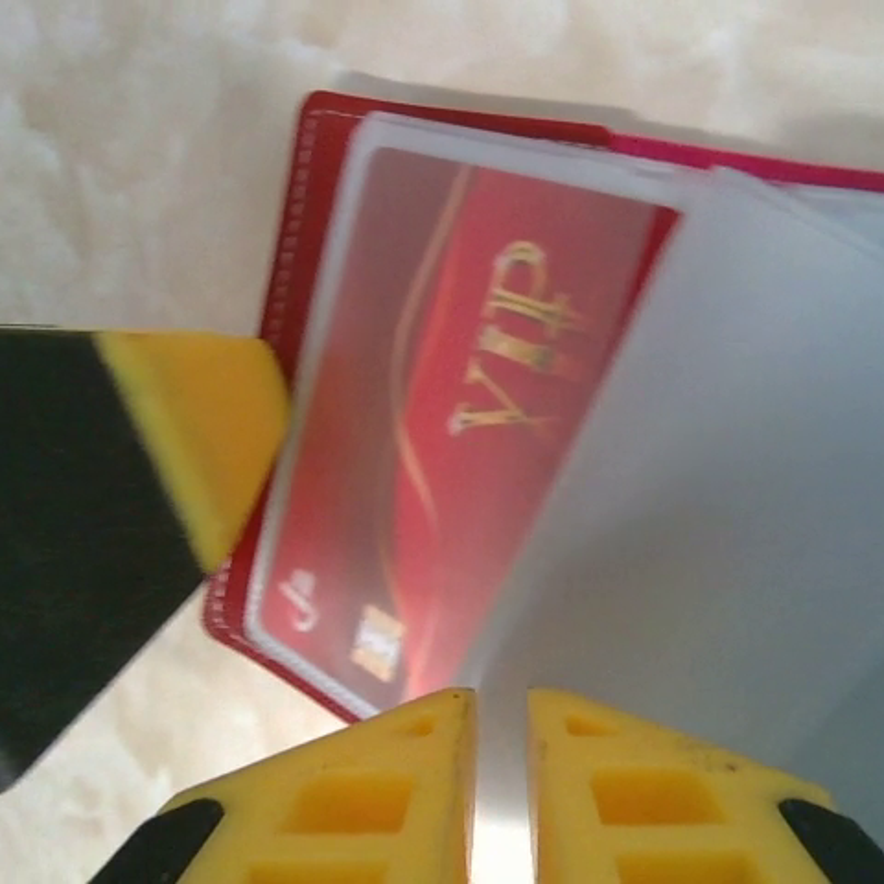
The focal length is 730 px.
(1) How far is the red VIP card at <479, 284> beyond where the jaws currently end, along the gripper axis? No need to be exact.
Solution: About 4 centimeters.
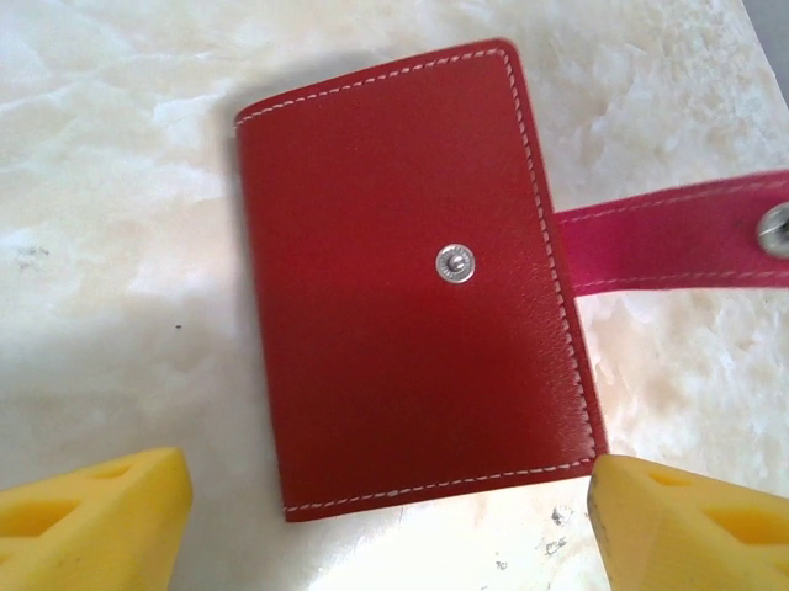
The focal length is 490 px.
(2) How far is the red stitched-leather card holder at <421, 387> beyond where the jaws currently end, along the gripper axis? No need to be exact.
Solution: About 2 centimeters.
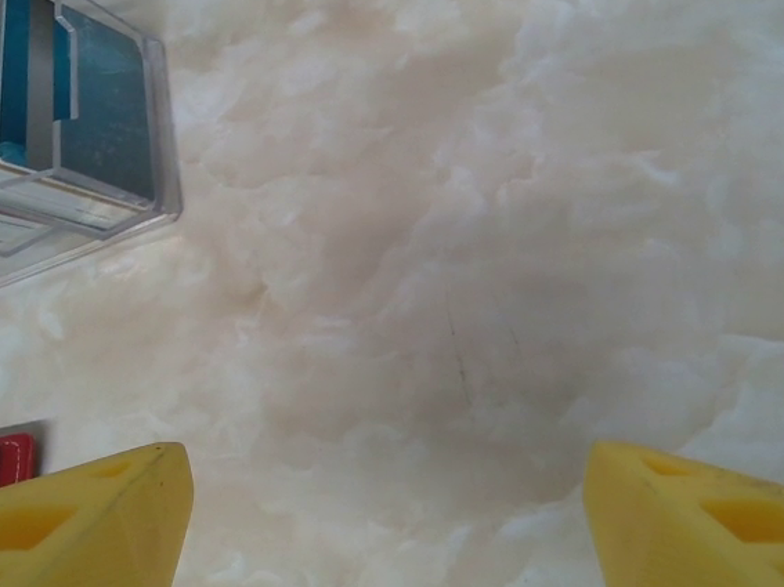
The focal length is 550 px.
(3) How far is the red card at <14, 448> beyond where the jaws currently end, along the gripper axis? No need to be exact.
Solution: About 7 centimeters.
